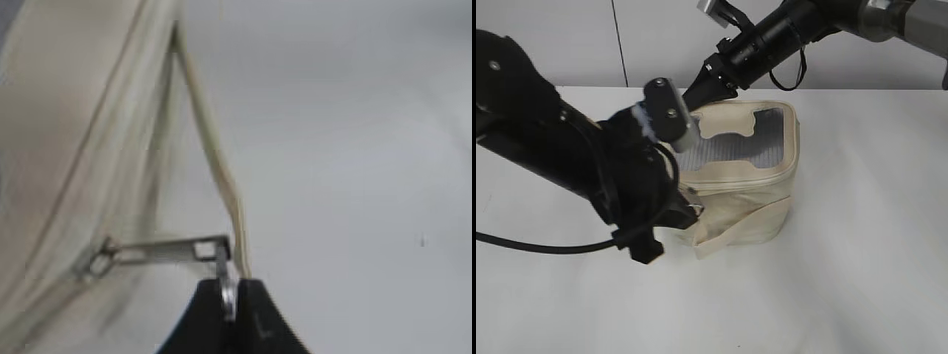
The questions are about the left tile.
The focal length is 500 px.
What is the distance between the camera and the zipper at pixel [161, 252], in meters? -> 0.228 m.
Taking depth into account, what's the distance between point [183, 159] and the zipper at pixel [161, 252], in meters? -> 0.047 m.
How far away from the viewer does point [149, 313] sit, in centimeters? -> 22.1 cm.
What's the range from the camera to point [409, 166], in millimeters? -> 250 mm.
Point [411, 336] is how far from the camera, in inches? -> 8.9 in.
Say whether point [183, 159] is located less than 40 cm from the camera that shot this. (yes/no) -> Yes.
